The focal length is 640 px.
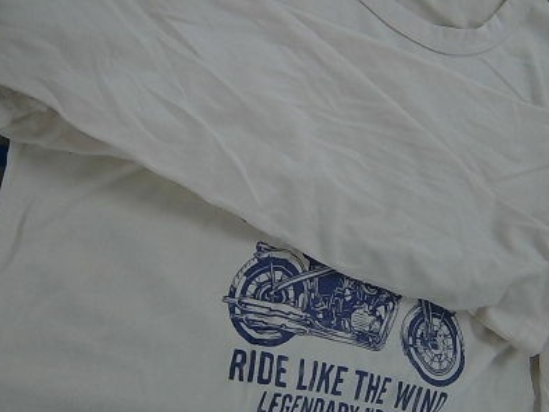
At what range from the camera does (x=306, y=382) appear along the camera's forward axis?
369mm

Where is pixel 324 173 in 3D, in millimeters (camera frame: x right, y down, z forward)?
(29, -19, 378)

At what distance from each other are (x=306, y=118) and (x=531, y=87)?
206mm

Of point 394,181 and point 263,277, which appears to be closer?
point 263,277

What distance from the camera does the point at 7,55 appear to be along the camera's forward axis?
286 millimetres

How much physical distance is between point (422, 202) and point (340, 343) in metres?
0.106

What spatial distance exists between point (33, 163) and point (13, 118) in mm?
25

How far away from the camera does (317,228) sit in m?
0.374

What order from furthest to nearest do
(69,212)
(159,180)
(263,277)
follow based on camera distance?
(263,277) → (159,180) → (69,212)

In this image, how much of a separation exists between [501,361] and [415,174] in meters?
0.150

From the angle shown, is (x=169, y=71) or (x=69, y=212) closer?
(x=69, y=212)

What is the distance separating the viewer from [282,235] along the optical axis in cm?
36.2

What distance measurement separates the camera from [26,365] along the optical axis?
0.296 m

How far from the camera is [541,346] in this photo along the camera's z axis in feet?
1.472

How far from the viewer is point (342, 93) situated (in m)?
0.394

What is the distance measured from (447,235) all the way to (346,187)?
85 mm

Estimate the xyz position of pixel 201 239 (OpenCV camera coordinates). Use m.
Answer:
(-0.039, 0.018, 0.345)

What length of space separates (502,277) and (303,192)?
0.163m

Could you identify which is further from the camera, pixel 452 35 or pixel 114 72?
pixel 452 35

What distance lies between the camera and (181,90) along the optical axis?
1.126 feet

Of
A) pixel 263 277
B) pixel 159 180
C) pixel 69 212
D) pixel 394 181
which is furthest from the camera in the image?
pixel 394 181

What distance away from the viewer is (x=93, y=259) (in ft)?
1.035

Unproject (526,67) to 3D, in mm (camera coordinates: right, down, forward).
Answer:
(188, -104, 481)
